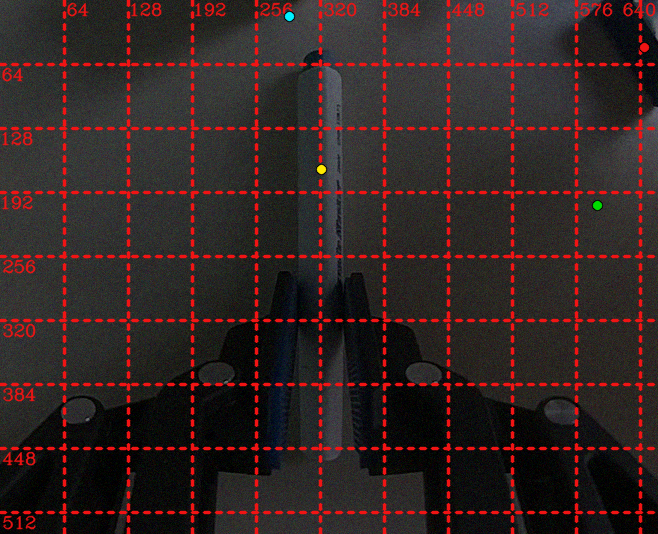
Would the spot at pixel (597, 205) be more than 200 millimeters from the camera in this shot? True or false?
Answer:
false
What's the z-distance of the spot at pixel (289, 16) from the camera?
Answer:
~117 millimeters
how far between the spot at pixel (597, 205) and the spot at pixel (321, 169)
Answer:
~96 millimeters
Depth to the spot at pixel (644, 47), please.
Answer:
~118 millimeters
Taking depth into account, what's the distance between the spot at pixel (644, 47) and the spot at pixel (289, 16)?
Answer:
~130 millimeters
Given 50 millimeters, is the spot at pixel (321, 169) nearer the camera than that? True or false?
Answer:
false
